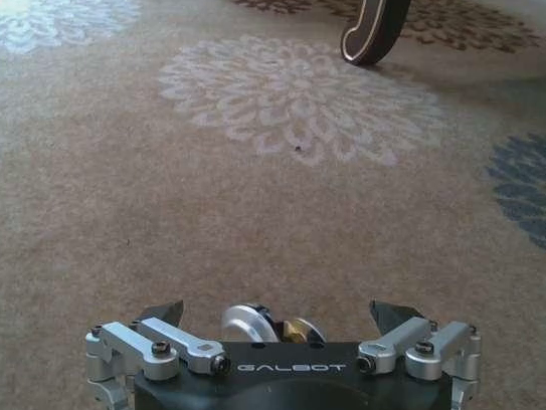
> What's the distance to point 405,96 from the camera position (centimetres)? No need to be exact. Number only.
65
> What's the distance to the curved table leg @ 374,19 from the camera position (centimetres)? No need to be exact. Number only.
67
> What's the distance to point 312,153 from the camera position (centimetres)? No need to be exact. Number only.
48
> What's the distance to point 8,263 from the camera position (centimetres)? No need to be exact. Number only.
30
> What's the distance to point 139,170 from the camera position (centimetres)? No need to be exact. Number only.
42
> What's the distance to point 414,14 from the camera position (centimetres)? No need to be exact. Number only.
107
